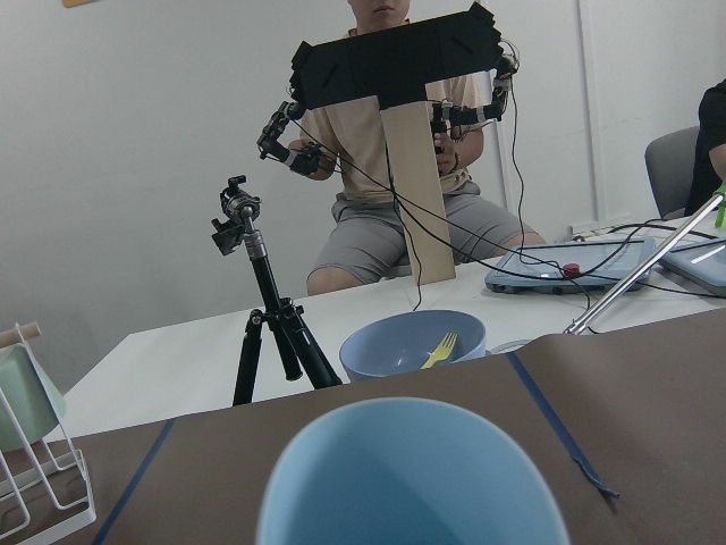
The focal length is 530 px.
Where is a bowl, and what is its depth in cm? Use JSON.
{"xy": [394, 345], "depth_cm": 77.2}
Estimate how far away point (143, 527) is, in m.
0.445
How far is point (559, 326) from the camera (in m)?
0.848
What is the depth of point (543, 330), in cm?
84.9
